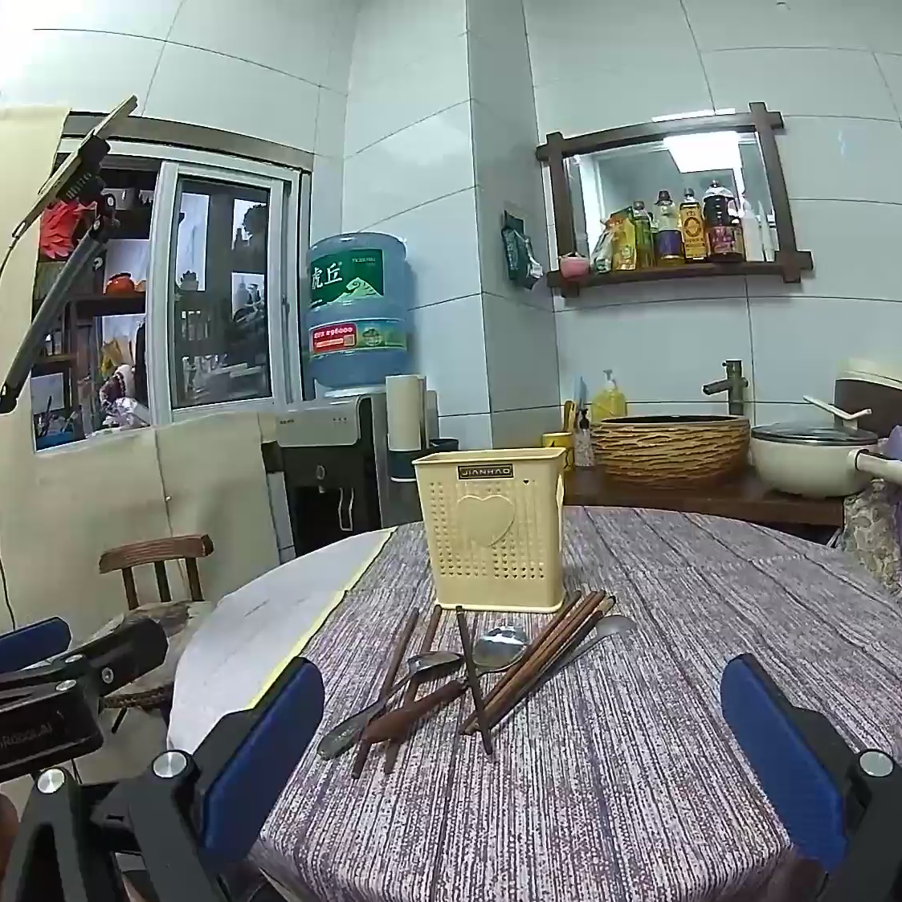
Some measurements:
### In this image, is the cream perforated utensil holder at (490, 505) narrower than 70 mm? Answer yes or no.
No.

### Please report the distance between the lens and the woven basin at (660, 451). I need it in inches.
Approx. 39 in.

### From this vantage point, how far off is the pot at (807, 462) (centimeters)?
Approx. 80 cm.

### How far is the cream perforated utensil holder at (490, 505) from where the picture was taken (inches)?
Approx. 18 in.

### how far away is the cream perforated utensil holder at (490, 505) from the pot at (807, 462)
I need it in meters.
Approx. 0.66 m.

